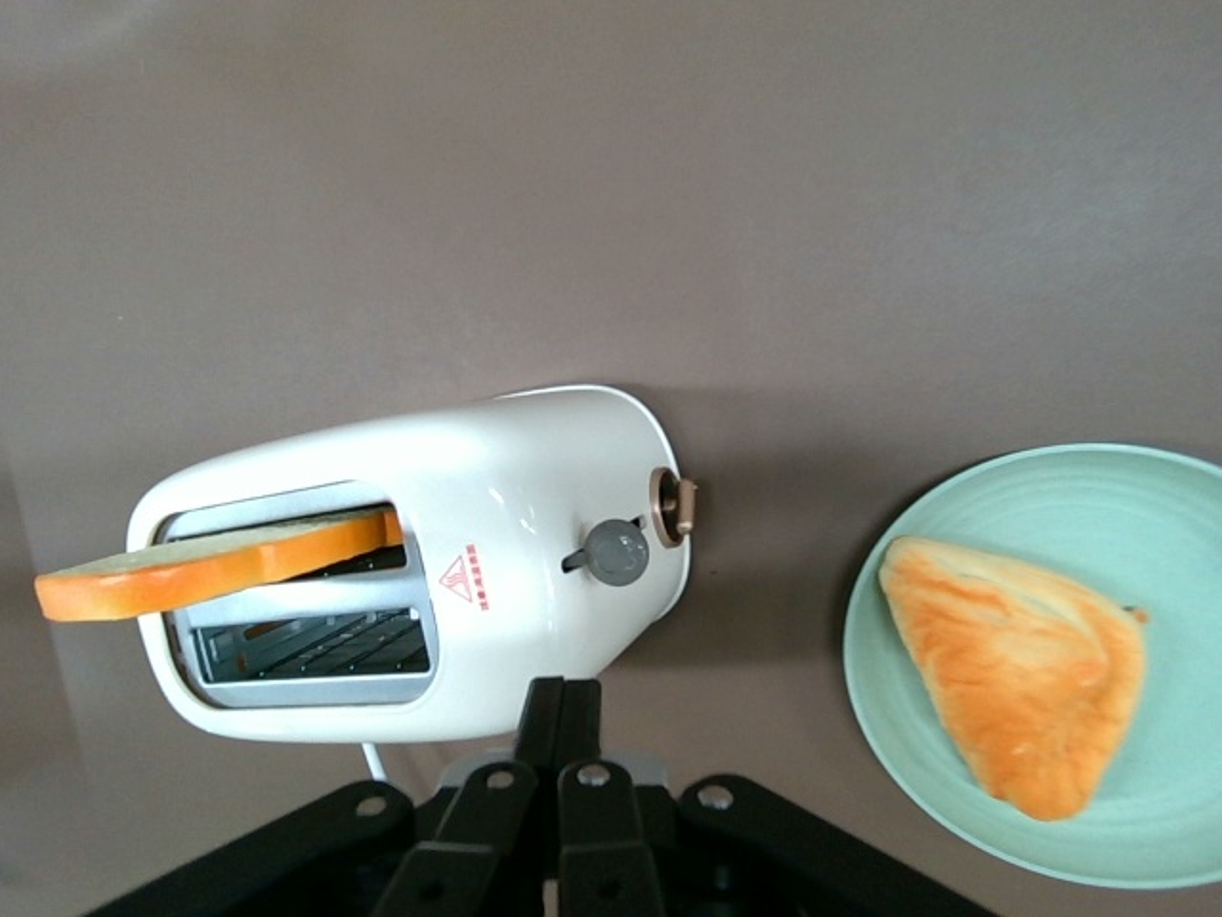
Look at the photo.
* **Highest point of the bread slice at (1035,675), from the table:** 1.9 in
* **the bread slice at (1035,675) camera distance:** 11.9 in
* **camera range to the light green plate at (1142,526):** 12.4 in
